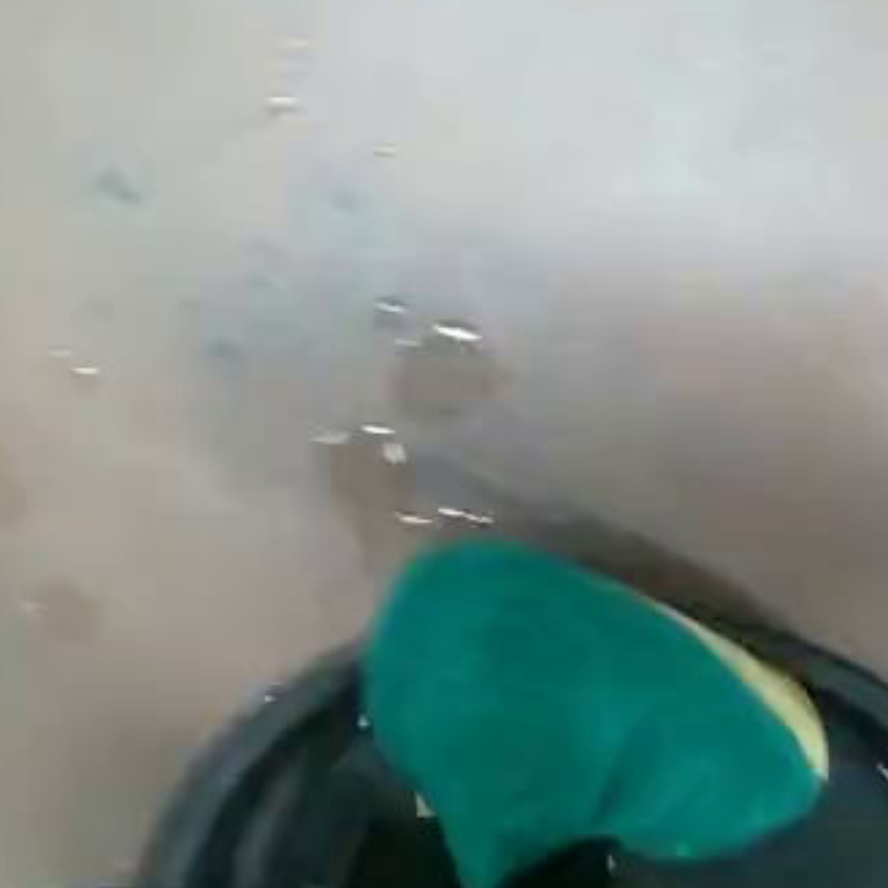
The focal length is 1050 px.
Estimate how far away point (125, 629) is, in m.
0.192
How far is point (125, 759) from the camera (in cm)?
19.9
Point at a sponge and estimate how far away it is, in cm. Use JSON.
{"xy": [550, 705], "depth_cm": 13.8}
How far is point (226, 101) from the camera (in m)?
0.168
